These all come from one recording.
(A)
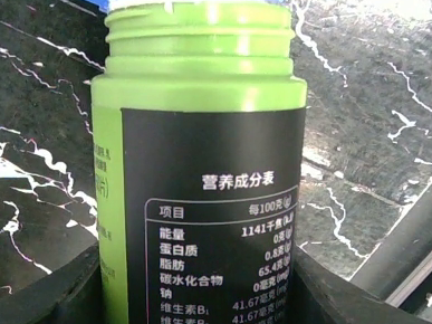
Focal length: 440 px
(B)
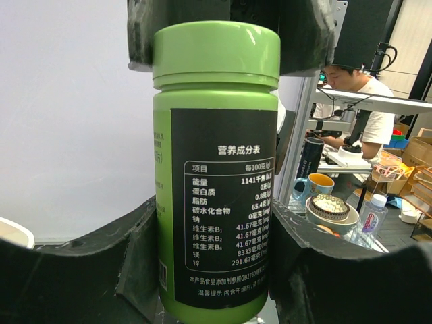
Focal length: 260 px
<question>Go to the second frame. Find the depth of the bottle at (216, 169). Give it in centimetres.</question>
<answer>about 8.6 centimeters</answer>
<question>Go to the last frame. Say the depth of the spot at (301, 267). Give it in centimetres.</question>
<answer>about 7.7 centimeters</answer>
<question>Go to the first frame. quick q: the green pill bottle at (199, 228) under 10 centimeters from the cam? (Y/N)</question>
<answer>Y</answer>
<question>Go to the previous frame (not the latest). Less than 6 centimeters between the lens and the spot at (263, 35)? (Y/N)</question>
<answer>N</answer>
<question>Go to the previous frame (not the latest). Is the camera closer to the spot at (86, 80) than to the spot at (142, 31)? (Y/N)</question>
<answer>N</answer>
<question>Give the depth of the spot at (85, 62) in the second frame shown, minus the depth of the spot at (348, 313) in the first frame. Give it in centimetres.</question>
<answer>49.0 centimeters</answer>
